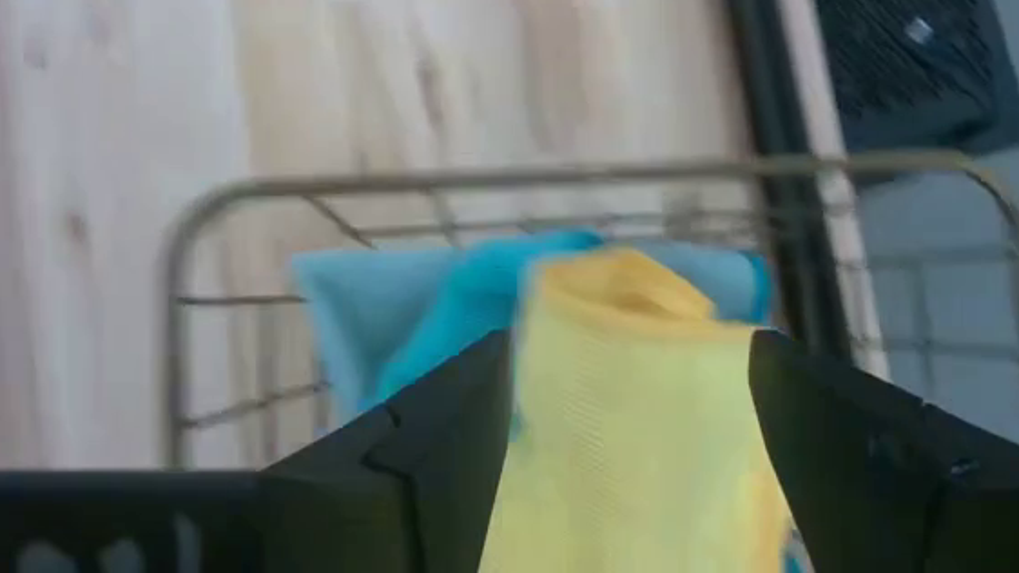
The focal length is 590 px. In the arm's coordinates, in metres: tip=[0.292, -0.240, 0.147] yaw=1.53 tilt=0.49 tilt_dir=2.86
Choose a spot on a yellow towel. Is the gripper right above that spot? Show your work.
Yellow towel: pixel (622, 410)
Going straight down, the gripper lands at: (605, 343)
Offset right in the image ≈ 0.005 m
Offset up in the image ≈ -0.017 m
Image right, in the arm's axes = (cos(yaw), sin(yaw)) = (cos(1.53), sin(1.53)) = (0.041, 0.999)
Image up, in the arm's axes = (-sin(yaw), cos(yaw)) = (-0.999, 0.041)
Move = offset right · image right + offset up · image up = 0.005 · (0.041, 0.999) + (-0.017) · (-0.999, 0.041) = (0.017, 0.004) m
Goal = tip + move = (0.292, -0.240) + (0.017, 0.004) = (0.309, -0.236) m
Length of the move = √(0.017² + 0.004²) = 0.017 m
Lined up (within 0.02 m)? 0.017 < 0.02, so yes
